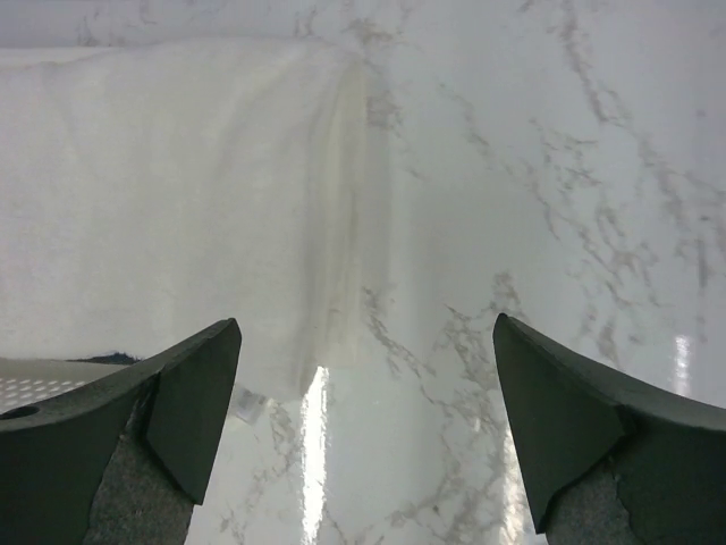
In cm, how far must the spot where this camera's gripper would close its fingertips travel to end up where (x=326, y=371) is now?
21.1

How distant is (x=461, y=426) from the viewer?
1.129ft

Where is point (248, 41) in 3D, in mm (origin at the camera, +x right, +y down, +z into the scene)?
(-67, -130, 246)

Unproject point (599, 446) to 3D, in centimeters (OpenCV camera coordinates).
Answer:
(4.3, 3.2, 8.2)

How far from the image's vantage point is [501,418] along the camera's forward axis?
34.3 cm

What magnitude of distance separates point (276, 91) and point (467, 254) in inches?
7.34

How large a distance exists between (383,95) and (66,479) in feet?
1.122

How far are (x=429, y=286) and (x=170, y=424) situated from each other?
26.8 centimetres

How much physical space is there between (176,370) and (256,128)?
182 millimetres

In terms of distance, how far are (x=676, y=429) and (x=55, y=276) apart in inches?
13.77

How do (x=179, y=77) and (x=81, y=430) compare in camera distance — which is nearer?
(x=81, y=430)

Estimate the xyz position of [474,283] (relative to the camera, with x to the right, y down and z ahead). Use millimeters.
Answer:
(82, 7, 347)

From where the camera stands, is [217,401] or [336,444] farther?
[336,444]

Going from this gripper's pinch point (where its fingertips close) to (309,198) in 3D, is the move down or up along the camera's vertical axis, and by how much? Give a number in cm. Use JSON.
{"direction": "up", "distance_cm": 5.9}

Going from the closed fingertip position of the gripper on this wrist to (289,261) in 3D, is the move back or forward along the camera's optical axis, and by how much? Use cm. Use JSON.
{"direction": "forward", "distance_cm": 9.5}

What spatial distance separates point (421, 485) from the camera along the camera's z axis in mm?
344

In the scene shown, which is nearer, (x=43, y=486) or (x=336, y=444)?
(x=43, y=486)

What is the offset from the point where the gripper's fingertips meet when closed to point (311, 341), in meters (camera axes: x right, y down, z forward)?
(-0.030, 0.018, 0.094)

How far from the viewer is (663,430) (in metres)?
0.064

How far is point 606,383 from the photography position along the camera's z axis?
90 millimetres

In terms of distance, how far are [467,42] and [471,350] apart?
0.245 m

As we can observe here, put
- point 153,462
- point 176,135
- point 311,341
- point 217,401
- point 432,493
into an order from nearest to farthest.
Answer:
point 153,462 < point 217,401 < point 311,341 < point 176,135 < point 432,493

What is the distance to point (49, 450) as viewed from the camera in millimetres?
62

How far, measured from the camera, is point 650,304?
1.118 feet

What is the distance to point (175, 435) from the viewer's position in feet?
0.331

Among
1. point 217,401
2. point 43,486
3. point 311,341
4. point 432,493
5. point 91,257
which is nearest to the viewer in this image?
point 43,486

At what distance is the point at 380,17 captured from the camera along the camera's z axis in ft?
1.171
